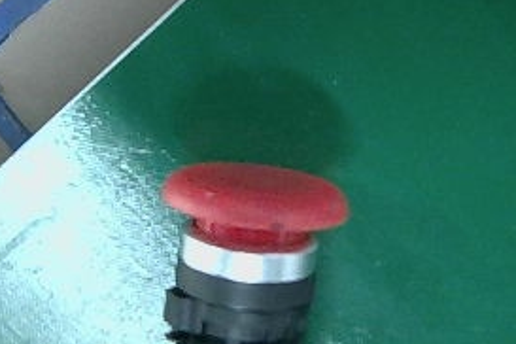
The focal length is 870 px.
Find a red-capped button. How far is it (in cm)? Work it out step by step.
Position in the image: (244, 206)
Opposite edges: (172, 206), (346, 206)
Apparent size = 346 - 172 = 174 px
Physical size ~ 3.8 cm
Depth = focal length * physical size / apparent size = 870 * 3.8 / 174 = 19.0 cm
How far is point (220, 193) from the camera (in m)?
0.186
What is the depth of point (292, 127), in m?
0.196
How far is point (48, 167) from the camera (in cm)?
20.0
